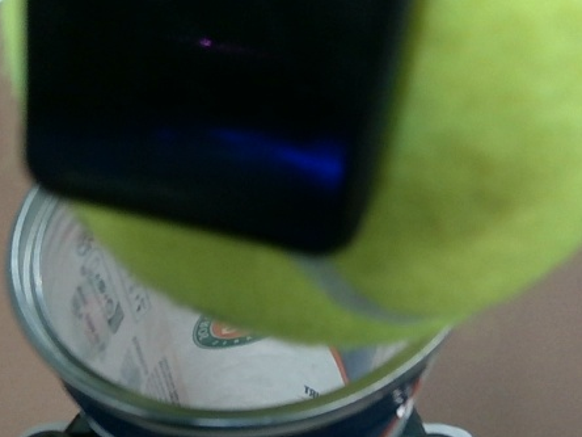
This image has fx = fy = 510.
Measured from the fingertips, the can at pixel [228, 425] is 8.8 centimeters away.
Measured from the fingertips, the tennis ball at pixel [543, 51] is 14.0 centimeters away.
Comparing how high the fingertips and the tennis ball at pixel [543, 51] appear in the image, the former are lower.
